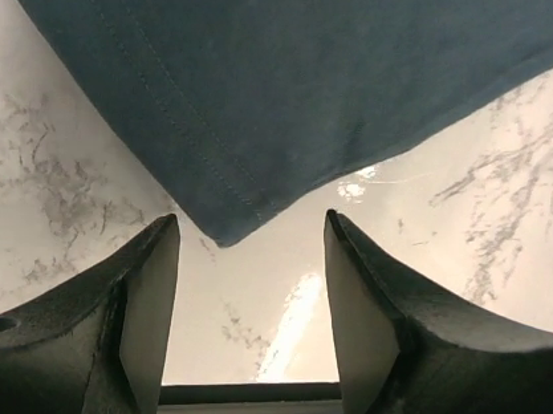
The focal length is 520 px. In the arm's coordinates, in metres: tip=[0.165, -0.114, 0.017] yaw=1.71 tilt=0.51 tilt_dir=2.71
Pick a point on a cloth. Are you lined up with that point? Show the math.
Cloth: pixel (275, 15)
Going straight down, the gripper lands at: (235, 205)
Offset right in the image ≈ 0.011 m
Offset up in the image ≈ 0.057 m
Image right, in the arm's axes = (cos(yaw), sin(yaw)) = (cos(1.71), sin(1.71)) = (-0.139, 0.990)
Image up, in the arm's axes = (-sin(yaw), cos(yaw)) = (-0.990, -0.139)
Move = offset right · image right + offset up · image up = 0.011 · (-0.139, 0.990) + 0.057 · (-0.990, -0.139) = (-0.058, 0.003) m
Goal = tip + move = (0.165, -0.114) + (-0.058, 0.003) = (0.107, -0.111) m
Distance to move = √((-0.058)² + 0.003²) = 0.058 m
Lined up (within 0.02 m)? 0.058 ≥ 0.02, so no
